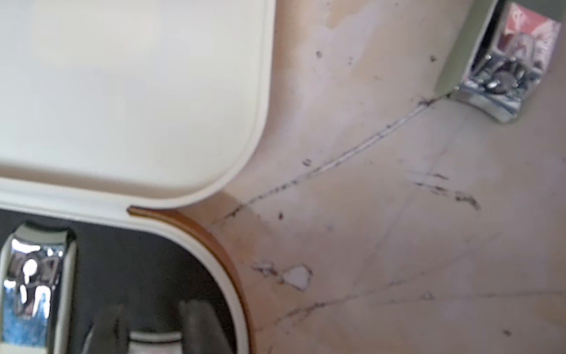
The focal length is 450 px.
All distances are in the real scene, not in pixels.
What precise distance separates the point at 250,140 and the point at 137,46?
0.139 ft

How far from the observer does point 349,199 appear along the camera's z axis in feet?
0.455

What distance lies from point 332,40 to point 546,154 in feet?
0.196

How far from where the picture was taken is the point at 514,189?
144 mm

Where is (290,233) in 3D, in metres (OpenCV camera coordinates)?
(0.000, 0.014, 0.137)

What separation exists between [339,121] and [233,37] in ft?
0.122

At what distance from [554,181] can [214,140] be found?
0.287 ft

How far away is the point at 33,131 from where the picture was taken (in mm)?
121

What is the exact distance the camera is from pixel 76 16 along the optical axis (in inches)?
4.89

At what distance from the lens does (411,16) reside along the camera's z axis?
14.0cm

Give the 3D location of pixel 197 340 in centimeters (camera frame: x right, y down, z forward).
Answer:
(-1.7, 2.8, 8.9)

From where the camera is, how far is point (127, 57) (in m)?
0.126

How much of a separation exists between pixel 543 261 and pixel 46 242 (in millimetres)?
126

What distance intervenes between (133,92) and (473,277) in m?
0.100

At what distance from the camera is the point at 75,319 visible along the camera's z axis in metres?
0.108

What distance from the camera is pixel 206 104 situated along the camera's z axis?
0.424ft

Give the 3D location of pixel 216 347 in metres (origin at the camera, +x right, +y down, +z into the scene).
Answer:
(-0.013, 0.028, 0.088)

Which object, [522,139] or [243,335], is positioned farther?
[522,139]

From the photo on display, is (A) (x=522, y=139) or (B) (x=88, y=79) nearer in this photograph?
(B) (x=88, y=79)

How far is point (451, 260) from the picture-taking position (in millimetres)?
142
